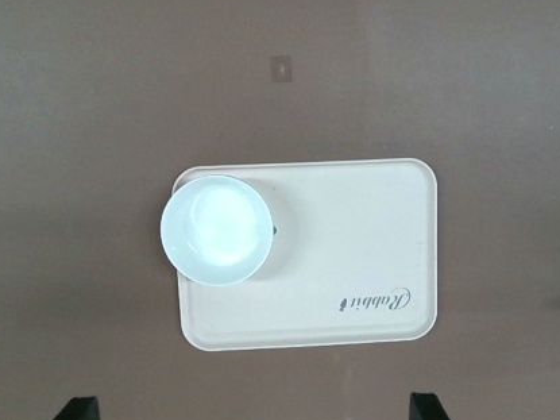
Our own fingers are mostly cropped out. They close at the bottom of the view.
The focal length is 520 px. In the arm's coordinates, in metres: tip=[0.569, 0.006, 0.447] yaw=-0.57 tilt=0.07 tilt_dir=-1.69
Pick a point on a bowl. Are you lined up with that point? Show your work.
Bowl: at (215, 222)
Going straight down, the gripper lands at: (270, 209)
Gap right in the picture ~ -0.063 m
Gap up in the picture ~ -0.017 m
Picture right, in the arm's axes = (cos(yaw), sin(yaw)) = (cos(-0.57), sin(-0.57)) = (0.842, -0.540)
Picture up, in the arm's axes = (-sin(yaw), cos(yaw)) = (0.540, 0.842)
Move = gap right * picture right + gap up * picture up = -0.063 * (0.842, -0.540) + (-0.017) * (0.540, 0.842) = (-0.062, 0.020) m
Target = tip + move = (0.569, 0.006) + (-0.062, 0.020) = (0.507, 0.026) m
Length of the move = sqrt((-0.062)**2 + 0.020**2) = 0.065 m
Lined up (within 0.02 m)? 0.065 >= 0.02, so no
